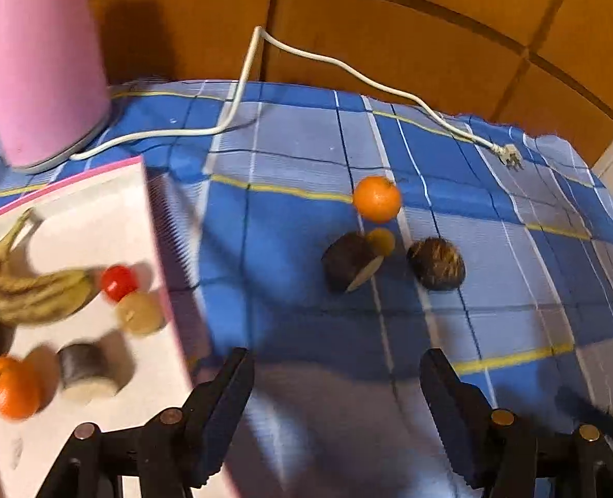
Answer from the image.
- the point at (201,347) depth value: 17.3 cm
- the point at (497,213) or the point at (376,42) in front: the point at (497,213)
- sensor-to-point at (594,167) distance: 52.1 cm
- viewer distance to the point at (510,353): 20.6 cm
